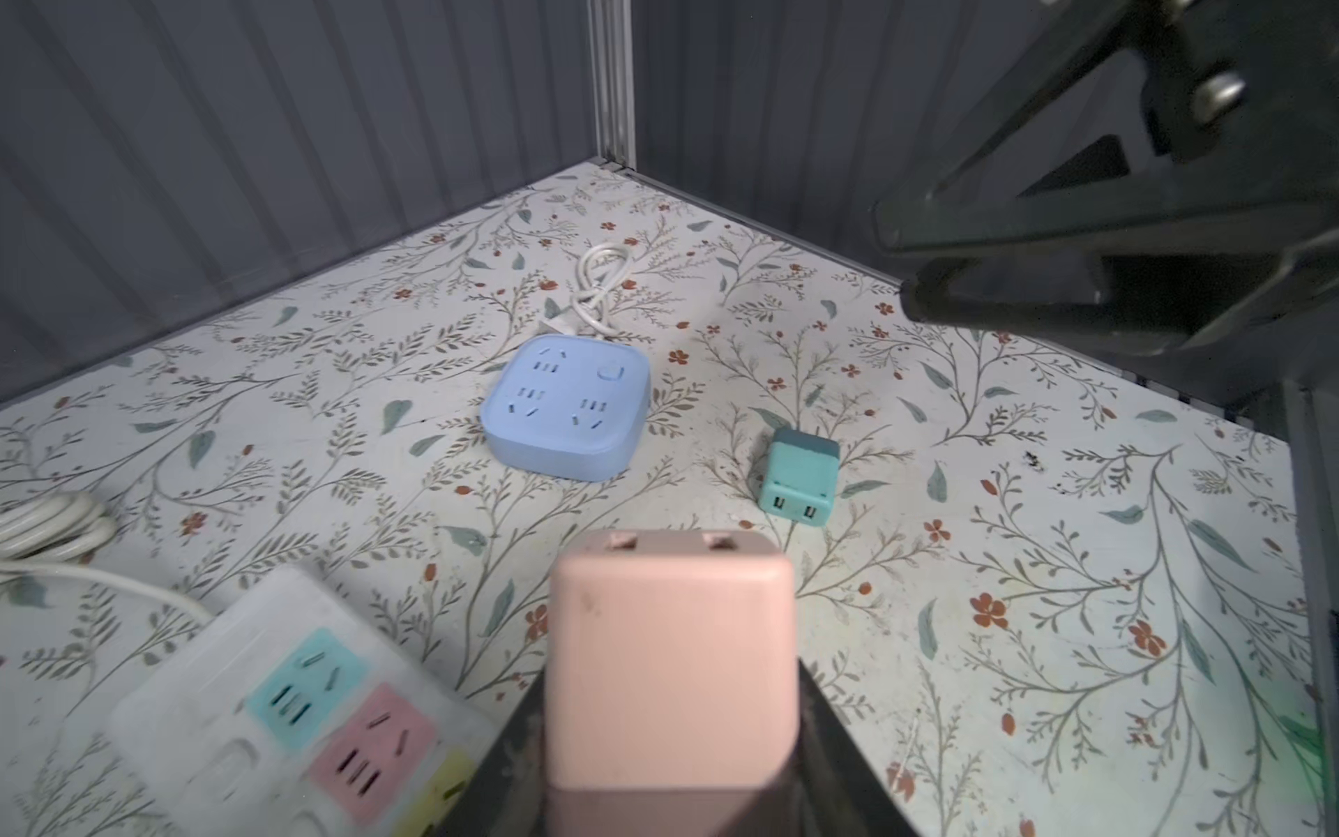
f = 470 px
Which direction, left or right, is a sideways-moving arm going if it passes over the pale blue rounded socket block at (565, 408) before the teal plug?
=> Right.
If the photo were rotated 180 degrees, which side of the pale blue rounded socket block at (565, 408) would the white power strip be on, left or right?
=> Right.
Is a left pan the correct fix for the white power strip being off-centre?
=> Yes.
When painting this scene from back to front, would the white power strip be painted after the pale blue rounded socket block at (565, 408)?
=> Yes.
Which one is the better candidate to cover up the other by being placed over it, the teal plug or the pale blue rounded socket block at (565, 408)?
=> The pale blue rounded socket block.
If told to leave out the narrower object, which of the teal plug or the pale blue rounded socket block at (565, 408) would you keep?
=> The pale blue rounded socket block.
